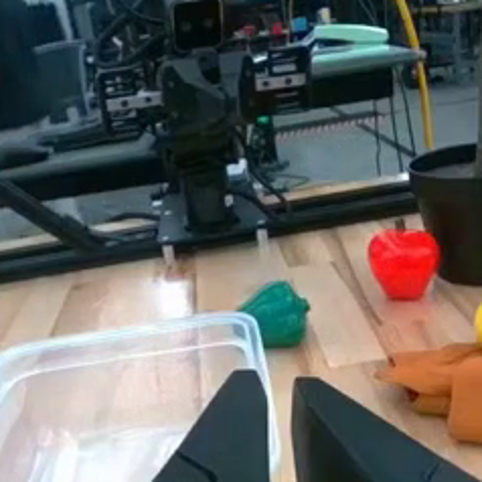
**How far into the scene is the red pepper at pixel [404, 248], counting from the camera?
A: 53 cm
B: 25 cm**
A: 53 cm

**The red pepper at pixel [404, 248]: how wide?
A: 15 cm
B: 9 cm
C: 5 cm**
C: 5 cm

